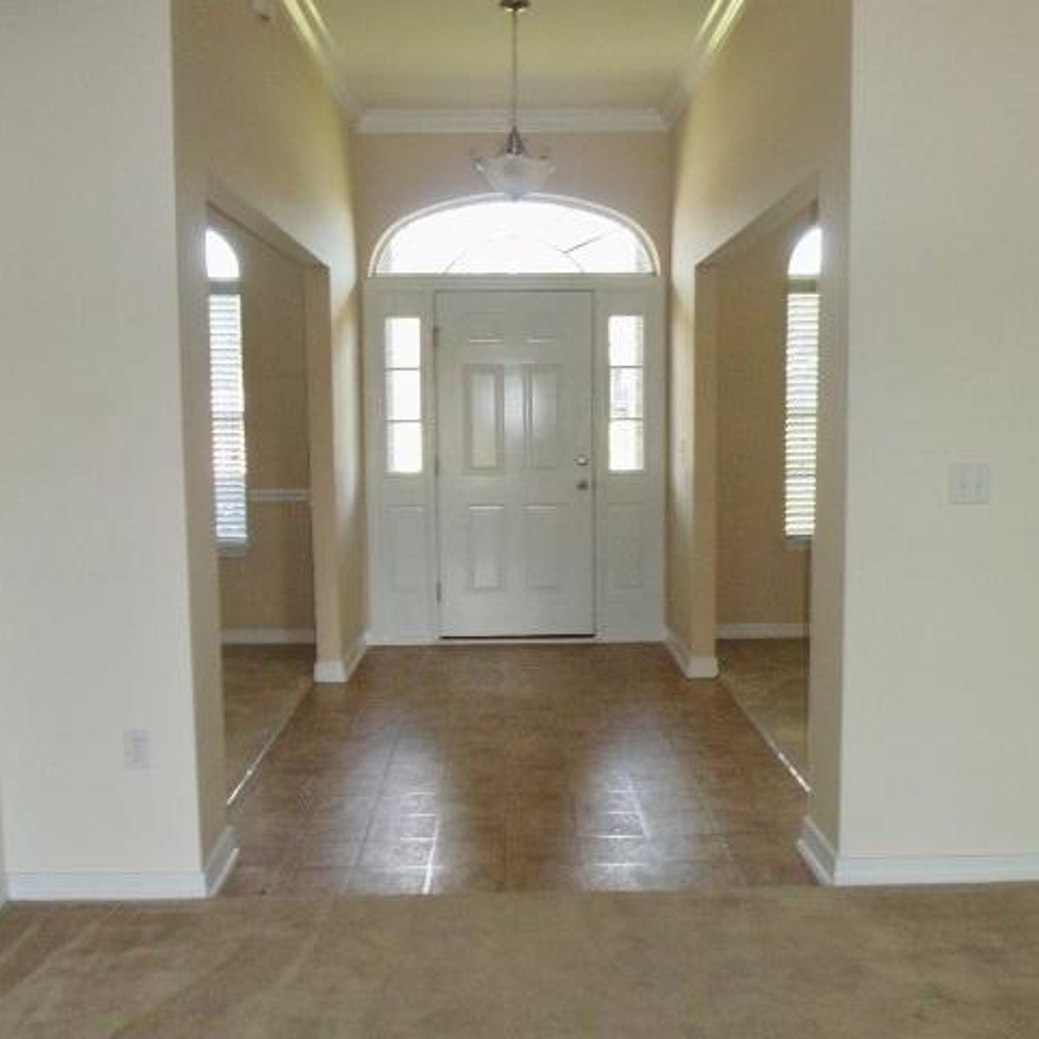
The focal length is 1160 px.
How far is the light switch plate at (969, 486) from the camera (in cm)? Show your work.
Endpoints: (969, 462), (969, 505)
Physical size ≈ 11.8 cm
Size in the image = 505 − 462 = 43 px
Distance from the camera = focal length × physical size / size in the image = 1160 × 11.8 / 43 = 318.3 cm
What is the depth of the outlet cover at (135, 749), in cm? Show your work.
Endpoints: (137, 728), (137, 770)
Physical size ≈ 11.7 cm
Size in the image = 770 − 728 = 42 px
Distance from the camera = focal length × physical size / size in the image = 1160 × 11.7 / 42 = 323.1 cm
